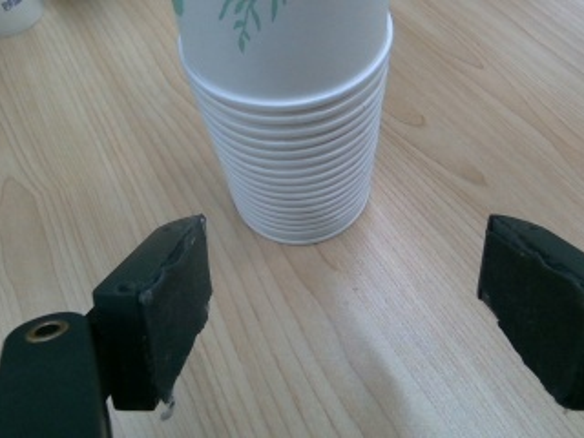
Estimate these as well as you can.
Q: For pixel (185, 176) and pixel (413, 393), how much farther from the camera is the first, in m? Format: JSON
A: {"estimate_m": 0.065}
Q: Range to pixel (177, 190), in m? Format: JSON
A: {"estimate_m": 0.222}
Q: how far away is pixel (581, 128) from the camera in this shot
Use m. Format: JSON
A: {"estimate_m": 0.219}
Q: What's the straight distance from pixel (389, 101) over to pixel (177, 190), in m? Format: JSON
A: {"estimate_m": 0.137}
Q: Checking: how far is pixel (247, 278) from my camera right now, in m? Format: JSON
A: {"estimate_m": 0.193}
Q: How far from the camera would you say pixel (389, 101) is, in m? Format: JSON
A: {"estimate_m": 0.241}
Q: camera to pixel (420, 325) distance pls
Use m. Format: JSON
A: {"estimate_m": 0.174}
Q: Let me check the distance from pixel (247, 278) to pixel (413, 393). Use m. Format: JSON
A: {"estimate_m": 0.090}
